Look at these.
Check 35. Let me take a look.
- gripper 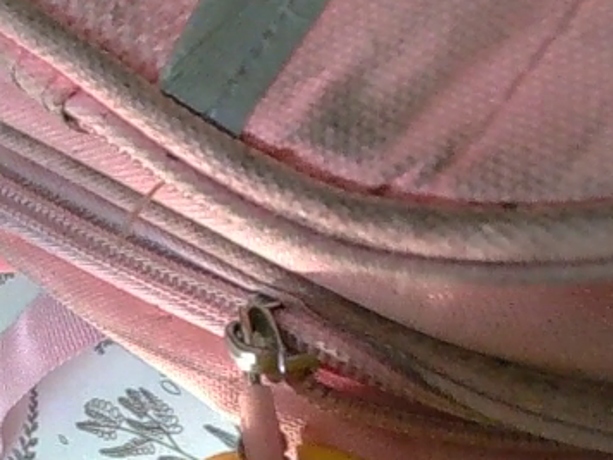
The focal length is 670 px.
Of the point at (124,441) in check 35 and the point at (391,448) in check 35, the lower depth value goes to the point at (391,448) in check 35.
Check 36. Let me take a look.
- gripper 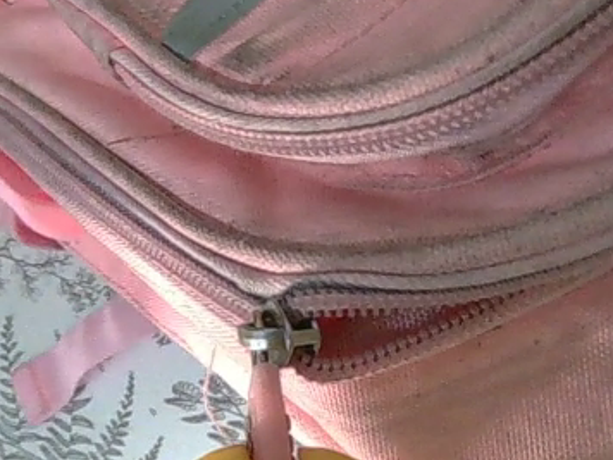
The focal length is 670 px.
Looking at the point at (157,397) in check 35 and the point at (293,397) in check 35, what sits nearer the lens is the point at (293,397) in check 35.
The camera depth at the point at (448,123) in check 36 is 4 inches.
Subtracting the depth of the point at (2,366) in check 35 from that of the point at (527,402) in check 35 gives -4 inches.
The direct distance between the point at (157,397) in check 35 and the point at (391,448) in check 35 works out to 4 inches.
